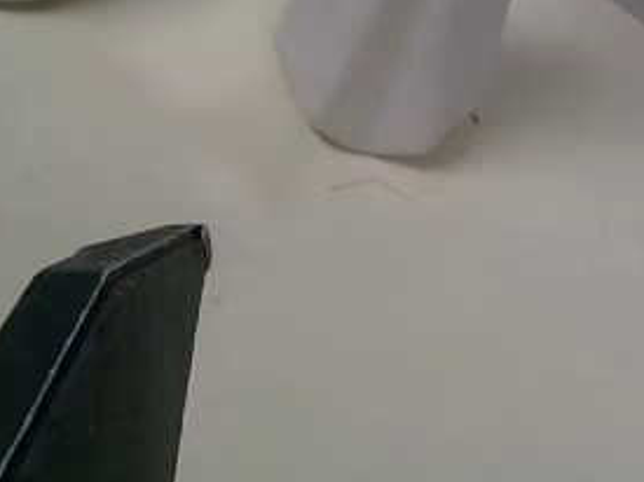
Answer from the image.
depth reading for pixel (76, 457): 7 cm
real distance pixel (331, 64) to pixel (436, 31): 4 cm
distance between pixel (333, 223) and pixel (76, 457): 25 cm
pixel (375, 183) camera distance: 32 cm
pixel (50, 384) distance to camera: 7 cm
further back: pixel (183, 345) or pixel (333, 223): Pixel (333, 223)
